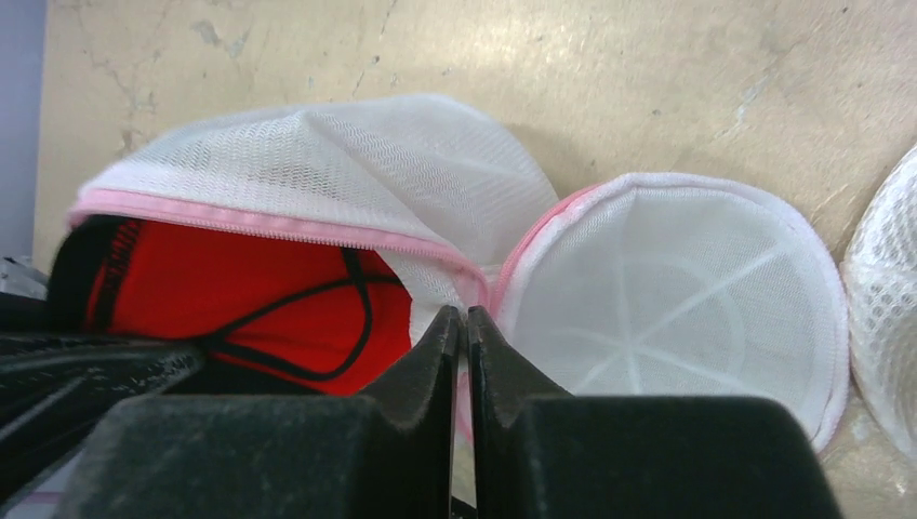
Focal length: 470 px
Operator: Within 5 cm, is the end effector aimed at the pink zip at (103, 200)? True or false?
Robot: False.
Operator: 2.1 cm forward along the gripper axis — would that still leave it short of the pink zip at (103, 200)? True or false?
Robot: False.
